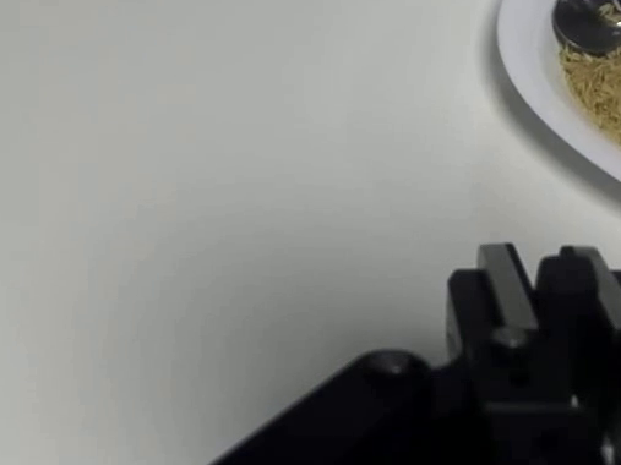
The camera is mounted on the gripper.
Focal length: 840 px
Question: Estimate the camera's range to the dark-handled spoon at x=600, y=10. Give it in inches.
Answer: about 15.6 in

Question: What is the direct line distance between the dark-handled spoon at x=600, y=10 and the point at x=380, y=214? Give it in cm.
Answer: about 15.1 cm

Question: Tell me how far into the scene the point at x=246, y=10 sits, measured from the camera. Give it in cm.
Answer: about 42.9 cm

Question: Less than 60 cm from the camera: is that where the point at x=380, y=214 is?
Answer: yes

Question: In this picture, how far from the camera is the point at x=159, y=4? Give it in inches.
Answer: about 17.0 in

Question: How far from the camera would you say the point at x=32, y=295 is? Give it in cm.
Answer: about 36.0 cm

